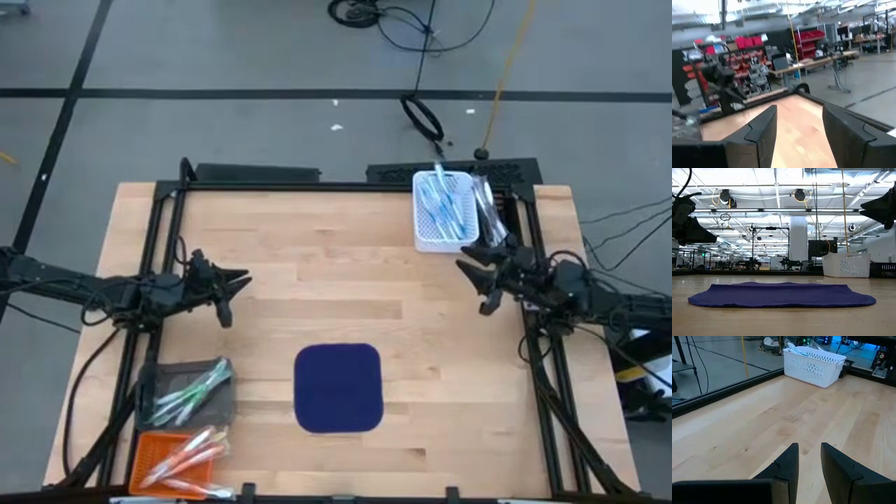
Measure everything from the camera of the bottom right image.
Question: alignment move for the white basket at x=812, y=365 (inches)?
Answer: Right by 1.7 inches and up by 2.4 inches

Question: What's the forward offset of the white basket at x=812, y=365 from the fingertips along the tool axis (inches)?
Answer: ~16.0 inches

